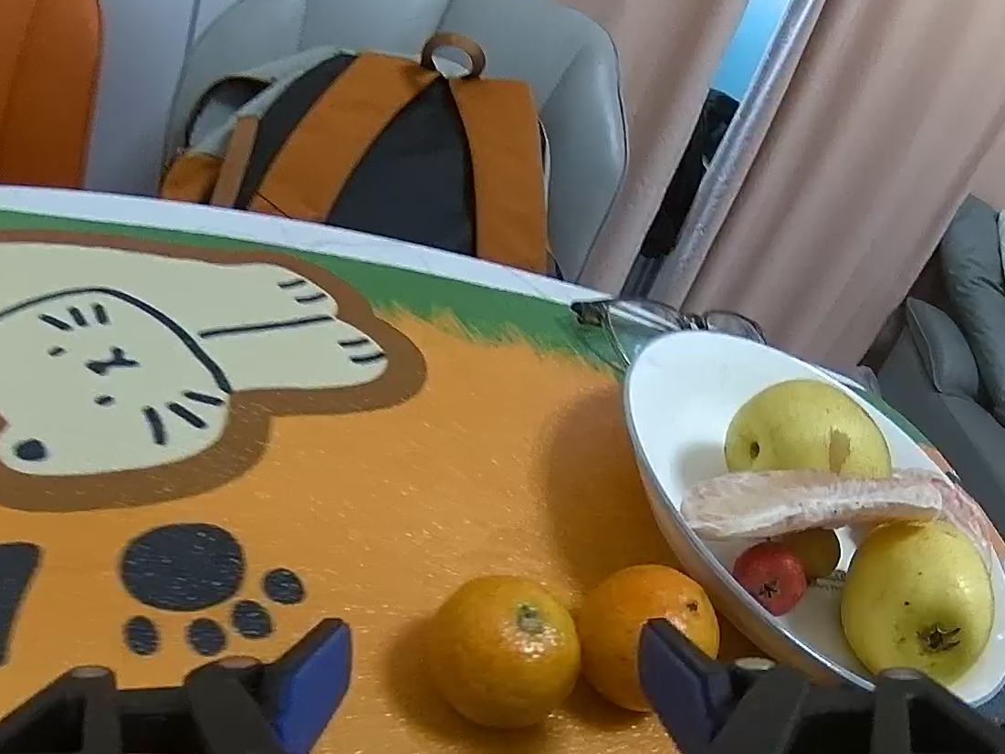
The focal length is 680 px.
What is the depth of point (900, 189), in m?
1.454
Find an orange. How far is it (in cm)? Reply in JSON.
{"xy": [612, 617], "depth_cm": 17.8}
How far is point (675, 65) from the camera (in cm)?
122.2
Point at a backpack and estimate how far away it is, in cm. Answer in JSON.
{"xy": [394, 147], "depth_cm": 54.0}
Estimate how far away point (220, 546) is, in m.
0.185
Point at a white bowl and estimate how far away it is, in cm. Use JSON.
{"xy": [688, 382], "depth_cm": 28.9}
